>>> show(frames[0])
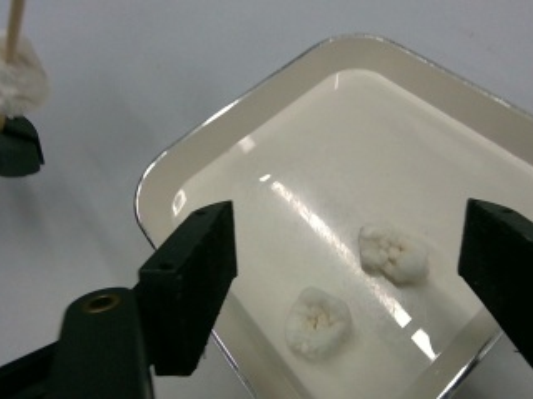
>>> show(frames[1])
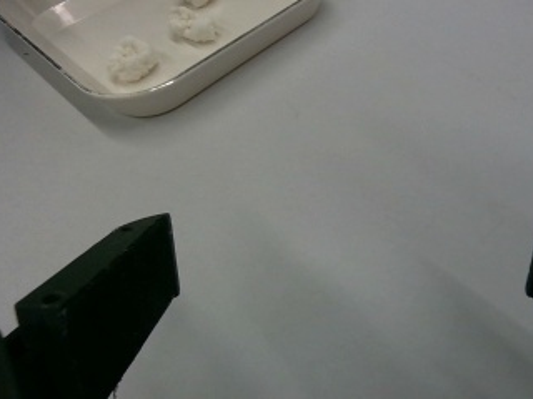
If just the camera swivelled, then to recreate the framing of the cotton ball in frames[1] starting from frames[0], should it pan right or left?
right
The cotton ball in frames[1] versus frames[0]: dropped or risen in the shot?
risen
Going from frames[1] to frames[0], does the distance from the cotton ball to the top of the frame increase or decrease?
increase
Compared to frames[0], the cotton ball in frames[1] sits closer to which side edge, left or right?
left
